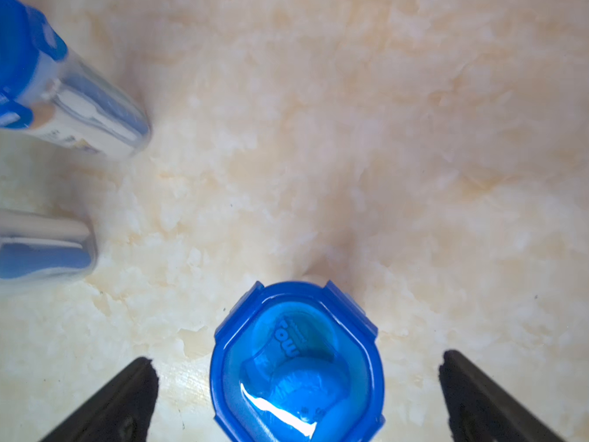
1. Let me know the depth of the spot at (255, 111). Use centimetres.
It's 31.7 cm away.
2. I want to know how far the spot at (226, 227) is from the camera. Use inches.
12.2 in.
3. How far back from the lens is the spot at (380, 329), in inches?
About 11.1 in.
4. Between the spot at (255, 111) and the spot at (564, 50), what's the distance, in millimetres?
They're about 318 mm apart.
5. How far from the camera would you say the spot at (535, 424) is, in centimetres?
7.0 cm, roughly.
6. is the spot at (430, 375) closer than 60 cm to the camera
yes
